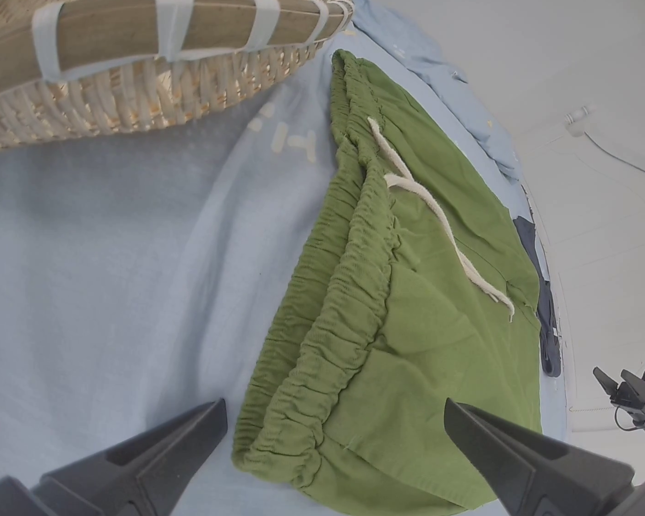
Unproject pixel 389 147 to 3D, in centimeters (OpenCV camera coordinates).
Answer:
(4.9, -8.4, 16.9)

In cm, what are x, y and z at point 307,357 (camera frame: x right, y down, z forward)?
(-0.6, 3.6, 8.3)

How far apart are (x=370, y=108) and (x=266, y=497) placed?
253mm

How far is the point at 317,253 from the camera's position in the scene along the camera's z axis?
11.3 cm

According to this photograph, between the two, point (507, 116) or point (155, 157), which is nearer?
point (155, 157)

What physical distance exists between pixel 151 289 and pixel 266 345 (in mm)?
52

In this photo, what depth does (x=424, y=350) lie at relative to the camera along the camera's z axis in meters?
0.100

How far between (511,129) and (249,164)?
1.743m

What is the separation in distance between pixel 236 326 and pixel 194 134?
0.339 ft

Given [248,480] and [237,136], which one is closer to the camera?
[248,480]

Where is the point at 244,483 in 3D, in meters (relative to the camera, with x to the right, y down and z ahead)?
(-0.034, 0.090, 0.068)

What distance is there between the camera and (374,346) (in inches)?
3.84

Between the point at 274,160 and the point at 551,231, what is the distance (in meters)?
1.199

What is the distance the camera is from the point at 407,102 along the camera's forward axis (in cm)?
21.1

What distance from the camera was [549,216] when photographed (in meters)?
0.798

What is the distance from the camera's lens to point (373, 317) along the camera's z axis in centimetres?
9.5

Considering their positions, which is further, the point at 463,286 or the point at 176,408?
the point at 463,286

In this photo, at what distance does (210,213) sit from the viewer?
0.106 meters

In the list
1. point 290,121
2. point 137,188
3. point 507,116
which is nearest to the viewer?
point 137,188

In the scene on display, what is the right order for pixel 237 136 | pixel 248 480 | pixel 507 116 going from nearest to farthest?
pixel 248 480 → pixel 237 136 → pixel 507 116

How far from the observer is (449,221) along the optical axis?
0.199 metres

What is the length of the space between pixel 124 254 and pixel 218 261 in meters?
0.040

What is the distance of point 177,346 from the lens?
0.260ft
